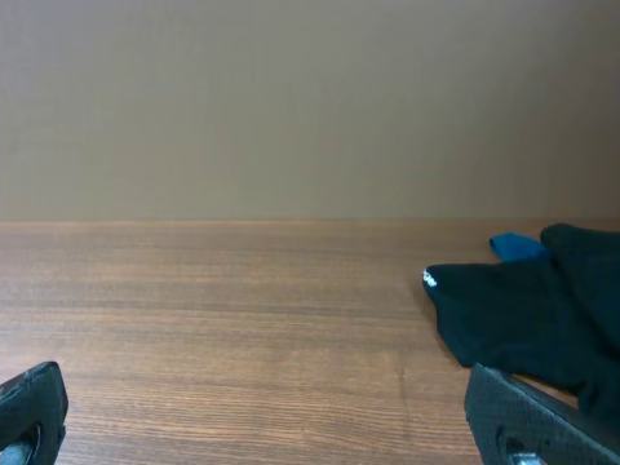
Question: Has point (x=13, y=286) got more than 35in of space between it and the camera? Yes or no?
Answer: No

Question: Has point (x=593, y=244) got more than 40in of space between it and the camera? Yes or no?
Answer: No

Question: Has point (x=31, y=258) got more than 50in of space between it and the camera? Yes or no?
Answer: No

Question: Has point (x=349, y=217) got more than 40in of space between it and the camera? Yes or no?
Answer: No

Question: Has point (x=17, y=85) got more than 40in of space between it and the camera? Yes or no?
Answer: No

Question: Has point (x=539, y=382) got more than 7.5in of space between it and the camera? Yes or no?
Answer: Yes

